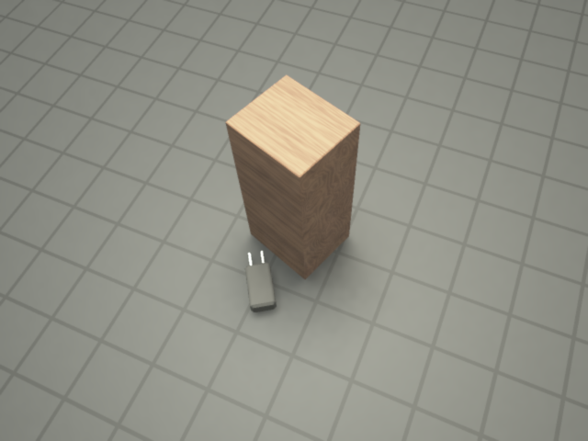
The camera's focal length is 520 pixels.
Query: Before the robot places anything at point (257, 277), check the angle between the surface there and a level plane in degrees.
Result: 0
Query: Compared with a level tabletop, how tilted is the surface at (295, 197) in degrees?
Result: 90
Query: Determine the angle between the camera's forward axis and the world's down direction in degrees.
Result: 31
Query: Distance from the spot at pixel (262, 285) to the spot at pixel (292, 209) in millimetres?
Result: 114
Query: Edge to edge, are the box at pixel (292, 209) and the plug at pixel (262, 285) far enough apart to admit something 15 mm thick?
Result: no
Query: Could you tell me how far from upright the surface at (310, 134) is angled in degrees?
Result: 90
